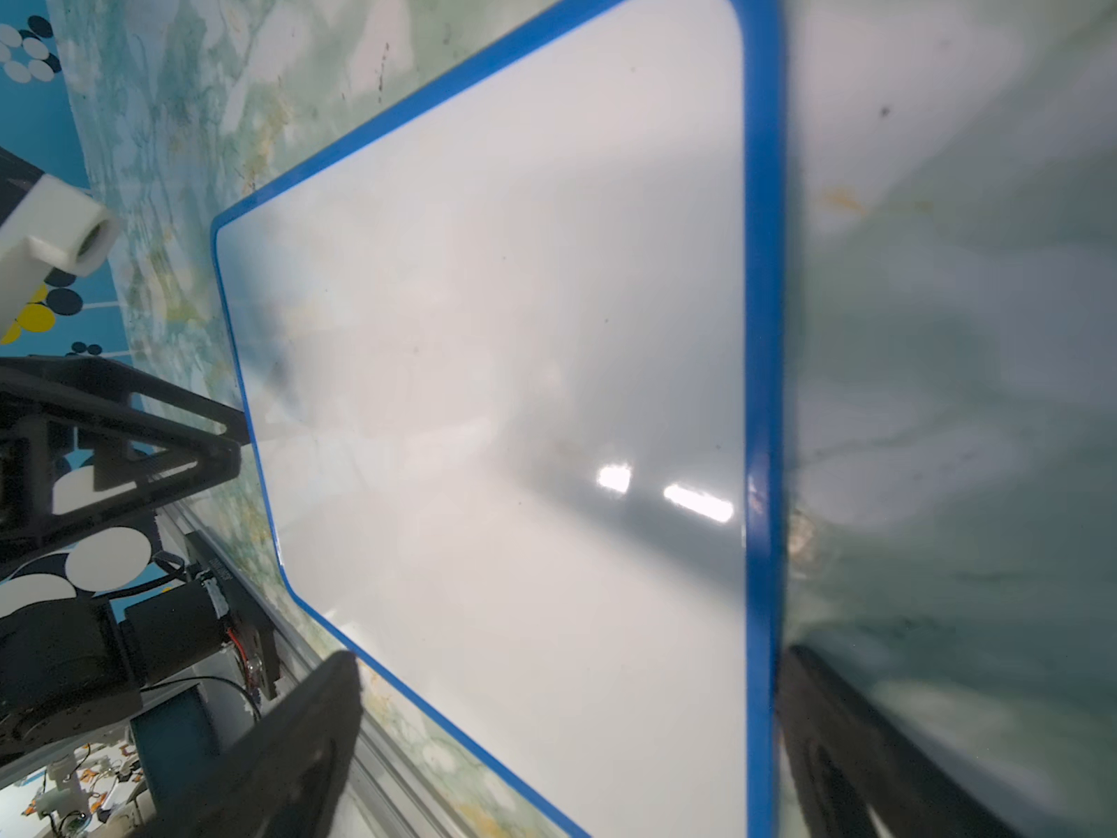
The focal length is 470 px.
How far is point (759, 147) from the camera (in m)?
0.08
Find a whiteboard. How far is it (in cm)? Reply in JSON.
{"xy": [500, 283], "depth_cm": 12.4}
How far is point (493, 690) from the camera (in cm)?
16.6
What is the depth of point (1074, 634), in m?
0.07
